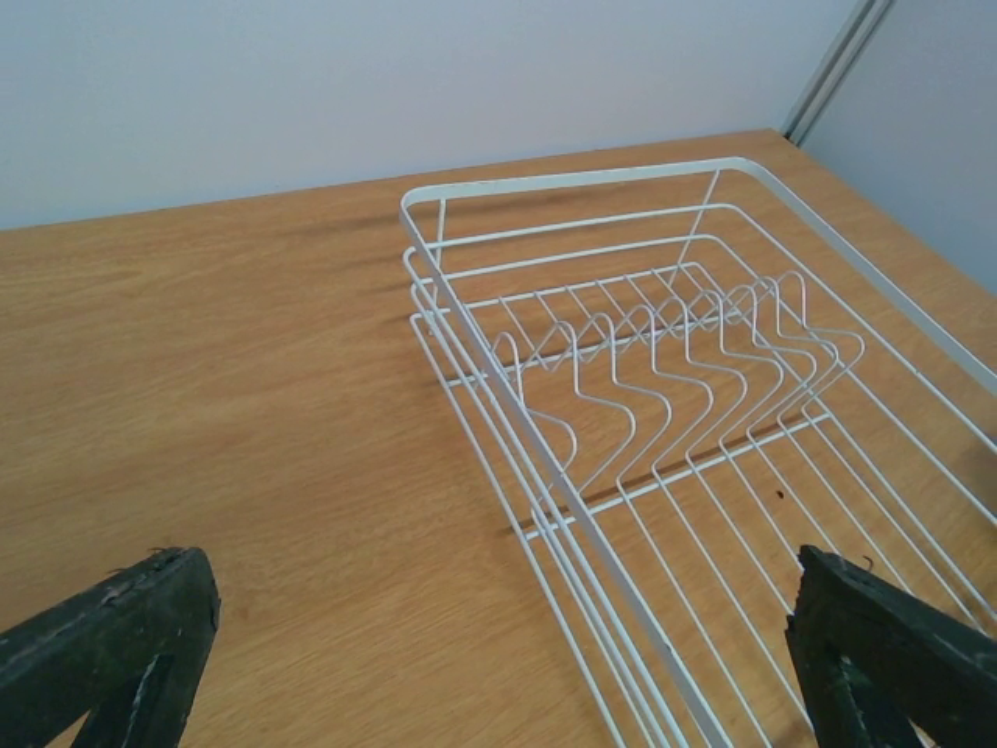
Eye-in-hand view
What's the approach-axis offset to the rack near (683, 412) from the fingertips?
0.323 m
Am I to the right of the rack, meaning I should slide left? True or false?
false
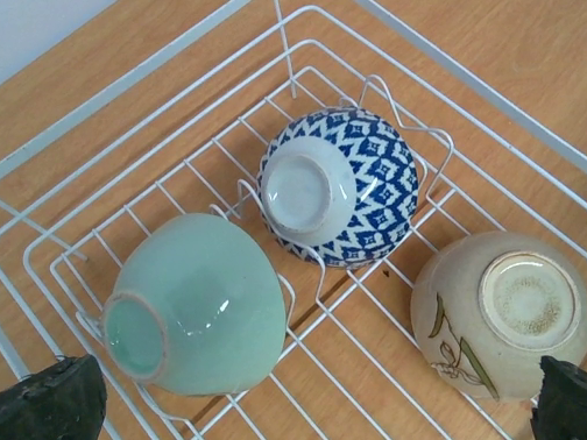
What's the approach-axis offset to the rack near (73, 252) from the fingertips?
0.250 m
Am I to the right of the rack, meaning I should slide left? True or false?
true
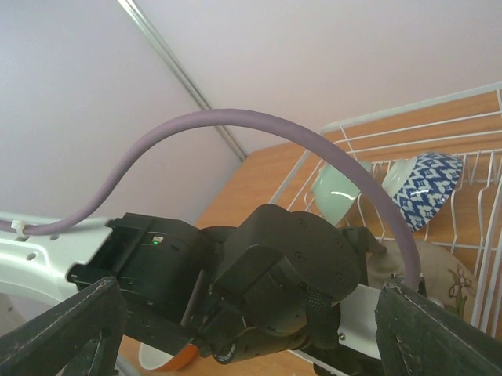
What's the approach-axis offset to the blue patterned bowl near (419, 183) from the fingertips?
0.256 m
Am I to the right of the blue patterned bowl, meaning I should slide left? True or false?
false
